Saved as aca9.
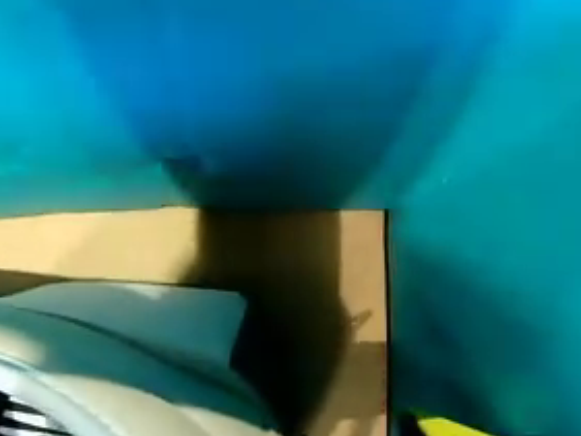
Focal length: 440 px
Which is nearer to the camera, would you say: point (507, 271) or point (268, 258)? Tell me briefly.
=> Point (507, 271) is the nearer one.
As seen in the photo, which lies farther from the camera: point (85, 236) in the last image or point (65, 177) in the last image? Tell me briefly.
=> My answer is point (85, 236) in the last image.
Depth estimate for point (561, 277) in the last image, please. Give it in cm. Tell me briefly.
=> Roughly 7.1 centimetres.
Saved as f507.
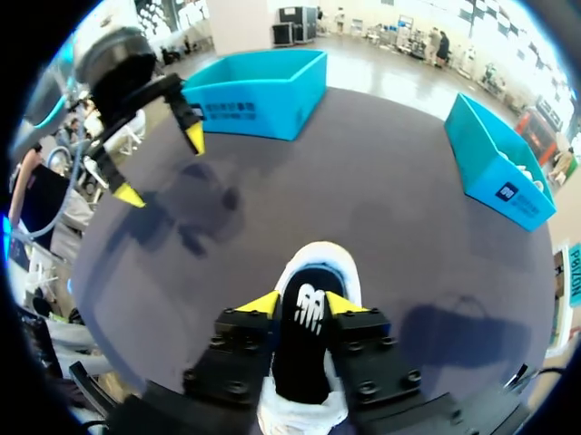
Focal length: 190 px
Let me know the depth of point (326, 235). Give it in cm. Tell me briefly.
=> Close to 28.8 centimetres.
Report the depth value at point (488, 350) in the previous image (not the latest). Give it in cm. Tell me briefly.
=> Roughly 9.6 centimetres from the viewpoint.
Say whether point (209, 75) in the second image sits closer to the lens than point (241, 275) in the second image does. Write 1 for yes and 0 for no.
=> 0
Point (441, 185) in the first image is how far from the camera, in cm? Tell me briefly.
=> Depth: 11.9 centimetres.
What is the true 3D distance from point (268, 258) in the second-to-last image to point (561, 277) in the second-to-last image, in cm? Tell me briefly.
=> Straight line: 10.3 centimetres.
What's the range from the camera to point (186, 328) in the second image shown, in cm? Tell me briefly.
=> Approximately 22.3 centimetres.
